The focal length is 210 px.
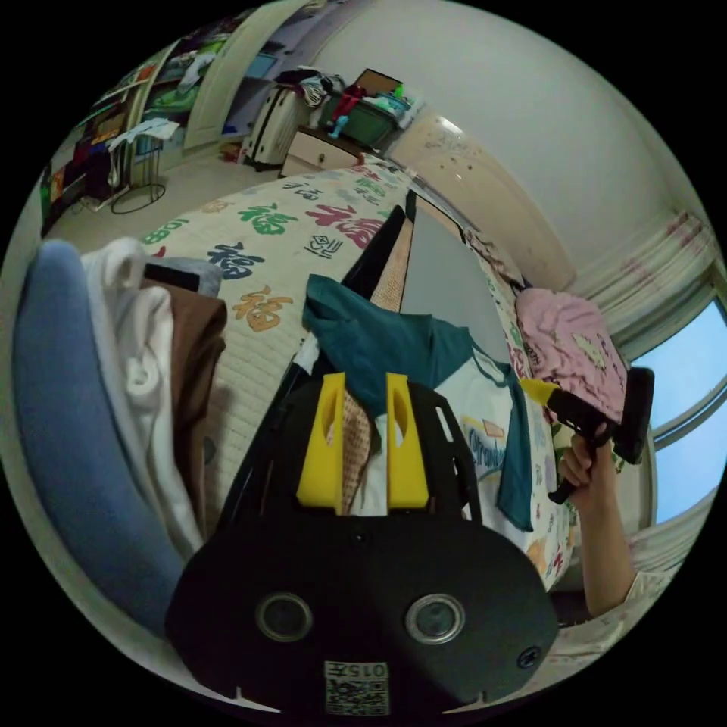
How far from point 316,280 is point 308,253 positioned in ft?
0.413

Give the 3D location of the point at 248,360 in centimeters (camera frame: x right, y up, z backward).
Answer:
(-17.2, 1.5, -28.4)

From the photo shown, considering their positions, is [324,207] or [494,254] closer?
[324,207]

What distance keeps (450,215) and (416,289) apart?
5.746ft

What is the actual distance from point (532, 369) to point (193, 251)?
1466 mm

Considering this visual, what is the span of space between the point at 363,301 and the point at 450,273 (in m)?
0.628

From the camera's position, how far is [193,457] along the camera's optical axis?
0.454 feet

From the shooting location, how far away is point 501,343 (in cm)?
82.6

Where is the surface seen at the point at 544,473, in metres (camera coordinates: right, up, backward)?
(0.795, -0.460, -0.677)

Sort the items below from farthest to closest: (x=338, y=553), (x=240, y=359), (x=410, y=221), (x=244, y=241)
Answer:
1. (x=410, y=221)
2. (x=244, y=241)
3. (x=240, y=359)
4. (x=338, y=553)

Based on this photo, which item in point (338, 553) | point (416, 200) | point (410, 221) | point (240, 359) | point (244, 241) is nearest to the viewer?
point (338, 553)

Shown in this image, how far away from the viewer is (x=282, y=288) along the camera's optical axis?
359 mm

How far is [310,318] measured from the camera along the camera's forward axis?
0.346 m

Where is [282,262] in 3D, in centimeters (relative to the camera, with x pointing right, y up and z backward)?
(-17.4, 22.5, -39.3)

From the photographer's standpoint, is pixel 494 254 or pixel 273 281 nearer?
pixel 273 281

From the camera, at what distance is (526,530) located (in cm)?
43.5

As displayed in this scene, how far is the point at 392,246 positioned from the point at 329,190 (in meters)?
0.397

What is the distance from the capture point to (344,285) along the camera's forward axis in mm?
430

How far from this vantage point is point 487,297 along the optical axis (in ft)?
3.294

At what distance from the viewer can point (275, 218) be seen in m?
0.446

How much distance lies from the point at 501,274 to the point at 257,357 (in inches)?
81.07

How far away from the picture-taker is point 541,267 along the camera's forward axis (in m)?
1.952

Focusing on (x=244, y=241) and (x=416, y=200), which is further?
(x=416, y=200)
